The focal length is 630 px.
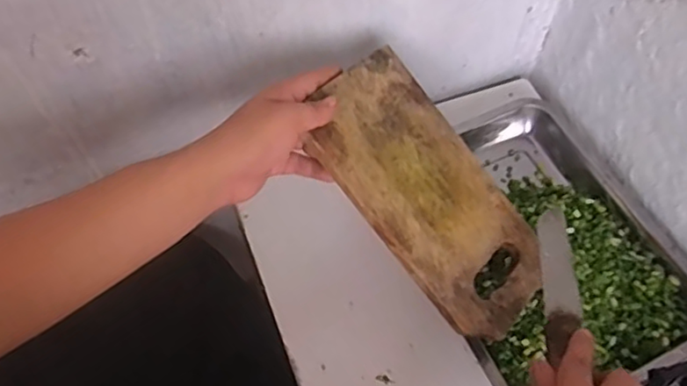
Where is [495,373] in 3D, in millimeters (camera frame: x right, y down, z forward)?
(154, 182, 626)

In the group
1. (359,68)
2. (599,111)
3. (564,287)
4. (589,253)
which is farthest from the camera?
(599,111)

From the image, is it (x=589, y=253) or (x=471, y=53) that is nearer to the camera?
(x=589, y=253)

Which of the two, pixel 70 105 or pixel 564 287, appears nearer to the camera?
pixel 564 287

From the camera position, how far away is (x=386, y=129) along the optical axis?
23.11 inches

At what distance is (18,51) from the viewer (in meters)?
0.53

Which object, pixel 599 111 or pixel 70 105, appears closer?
pixel 70 105

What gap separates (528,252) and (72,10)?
465 mm

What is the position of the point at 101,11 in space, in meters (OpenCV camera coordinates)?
(-0.202, -0.151, 0.528)

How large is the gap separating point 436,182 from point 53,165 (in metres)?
0.39

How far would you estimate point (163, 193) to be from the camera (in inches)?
19.04

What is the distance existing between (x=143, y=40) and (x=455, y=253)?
0.34 metres

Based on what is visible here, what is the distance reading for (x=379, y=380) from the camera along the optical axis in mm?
631

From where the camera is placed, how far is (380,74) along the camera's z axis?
60.5cm

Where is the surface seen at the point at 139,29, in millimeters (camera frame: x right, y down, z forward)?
(-180, -144, 556)

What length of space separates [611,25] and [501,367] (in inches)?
15.21

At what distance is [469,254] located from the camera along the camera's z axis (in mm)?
582

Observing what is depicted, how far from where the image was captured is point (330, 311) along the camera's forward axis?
67.5cm

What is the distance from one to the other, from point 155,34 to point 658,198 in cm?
55.4

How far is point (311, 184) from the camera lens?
74.7 centimetres

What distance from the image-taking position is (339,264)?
70.4 cm

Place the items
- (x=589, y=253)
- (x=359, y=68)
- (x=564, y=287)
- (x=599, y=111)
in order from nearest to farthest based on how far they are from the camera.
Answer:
(x=564, y=287), (x=359, y=68), (x=589, y=253), (x=599, y=111)

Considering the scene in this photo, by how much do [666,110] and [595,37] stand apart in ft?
0.41
